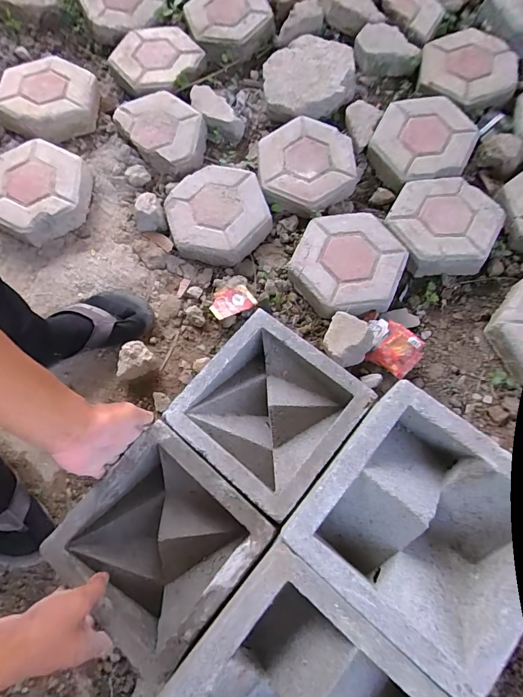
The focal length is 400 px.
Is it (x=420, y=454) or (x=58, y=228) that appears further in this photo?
(x=58, y=228)

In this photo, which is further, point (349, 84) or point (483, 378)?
point (349, 84)

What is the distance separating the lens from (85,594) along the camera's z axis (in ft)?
1.28

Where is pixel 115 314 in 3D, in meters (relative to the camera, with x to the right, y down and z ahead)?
(-0.269, -0.063, 0.732)

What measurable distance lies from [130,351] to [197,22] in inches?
32.60

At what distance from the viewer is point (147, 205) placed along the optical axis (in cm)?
78.5

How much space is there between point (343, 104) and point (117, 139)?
1.674 ft

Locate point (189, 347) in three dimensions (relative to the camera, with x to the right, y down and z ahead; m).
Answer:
(-0.137, -0.002, 0.760)

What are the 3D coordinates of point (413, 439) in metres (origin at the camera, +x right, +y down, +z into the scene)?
(0.171, 0.102, 0.448)

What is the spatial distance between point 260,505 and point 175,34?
1.07 meters

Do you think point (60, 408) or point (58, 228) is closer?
point (60, 408)

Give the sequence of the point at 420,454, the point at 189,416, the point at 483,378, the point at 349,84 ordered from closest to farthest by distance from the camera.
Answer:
the point at 420,454, the point at 189,416, the point at 483,378, the point at 349,84

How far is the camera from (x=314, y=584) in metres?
0.35

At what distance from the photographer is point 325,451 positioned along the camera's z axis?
0.48 metres

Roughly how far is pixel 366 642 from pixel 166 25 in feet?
4.06

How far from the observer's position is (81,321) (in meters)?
0.70

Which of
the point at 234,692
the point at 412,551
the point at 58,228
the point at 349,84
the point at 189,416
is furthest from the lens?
the point at 349,84

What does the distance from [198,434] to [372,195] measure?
656 millimetres

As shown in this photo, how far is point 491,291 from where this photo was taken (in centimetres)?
76.2

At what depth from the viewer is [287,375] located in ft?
1.84

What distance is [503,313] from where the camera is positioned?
27.66 inches

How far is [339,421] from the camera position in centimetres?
50.2

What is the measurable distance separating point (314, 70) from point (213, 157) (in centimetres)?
30.3
